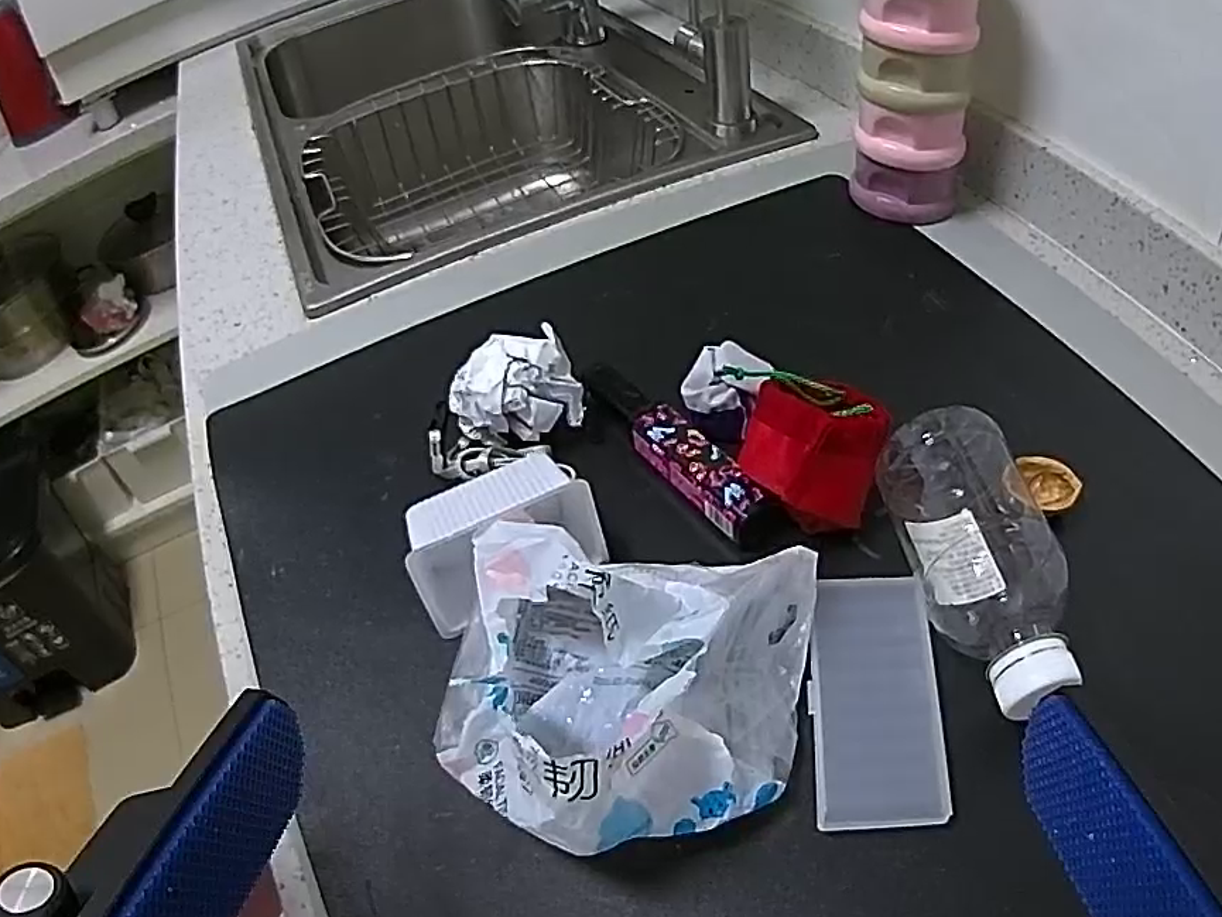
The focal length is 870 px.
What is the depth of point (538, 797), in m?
0.25
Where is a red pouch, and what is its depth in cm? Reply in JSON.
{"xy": [810, 437], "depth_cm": 35.0}
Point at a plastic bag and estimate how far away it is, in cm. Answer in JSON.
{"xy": [613, 698], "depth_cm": 29.8}
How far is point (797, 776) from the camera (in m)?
0.31
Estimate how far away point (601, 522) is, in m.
0.40
